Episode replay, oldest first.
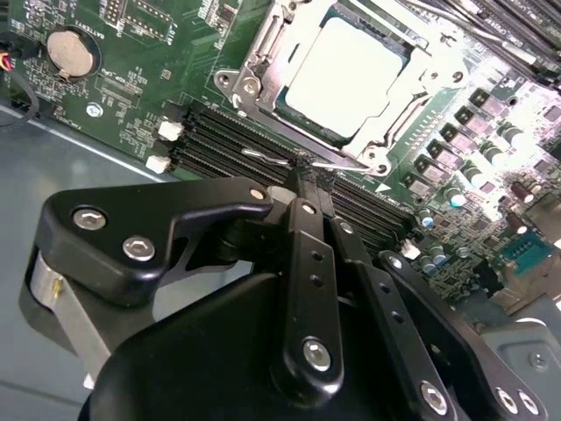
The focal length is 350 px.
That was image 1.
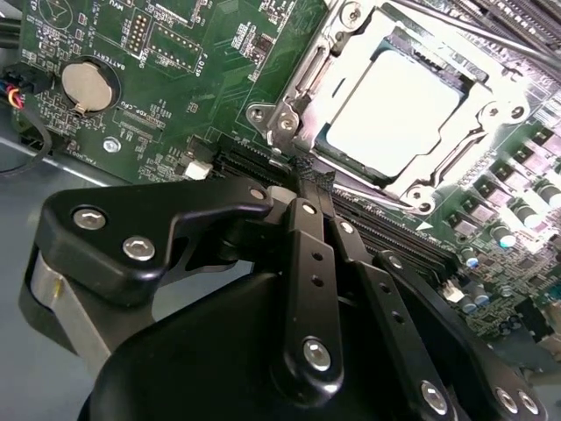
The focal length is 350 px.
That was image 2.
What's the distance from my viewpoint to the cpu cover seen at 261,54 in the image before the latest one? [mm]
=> 152 millimeters
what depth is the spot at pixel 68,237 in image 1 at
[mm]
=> 67 millimeters
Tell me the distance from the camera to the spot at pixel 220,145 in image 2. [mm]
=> 151 millimeters
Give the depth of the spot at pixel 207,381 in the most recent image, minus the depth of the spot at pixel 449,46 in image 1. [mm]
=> -94 millimeters
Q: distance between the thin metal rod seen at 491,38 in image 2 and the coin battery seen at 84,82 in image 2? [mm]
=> 158 millimeters
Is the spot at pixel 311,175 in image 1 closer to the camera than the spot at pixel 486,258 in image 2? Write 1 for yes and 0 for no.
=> 1
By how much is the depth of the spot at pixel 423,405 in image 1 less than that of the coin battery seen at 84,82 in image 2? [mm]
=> 78 millimeters
